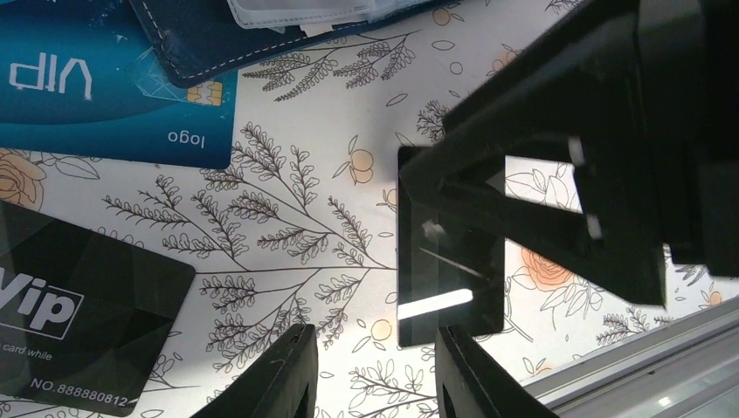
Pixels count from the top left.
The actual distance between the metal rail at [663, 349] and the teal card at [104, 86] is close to 0.297 m.
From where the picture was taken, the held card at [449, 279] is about 0.166 m away.
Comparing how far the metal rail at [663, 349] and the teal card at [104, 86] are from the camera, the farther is the metal rail.
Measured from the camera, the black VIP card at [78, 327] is 0.120 m away.
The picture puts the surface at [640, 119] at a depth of 0.068 m.
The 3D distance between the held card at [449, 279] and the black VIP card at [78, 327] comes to 0.137 m.
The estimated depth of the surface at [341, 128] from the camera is 0.149 m.
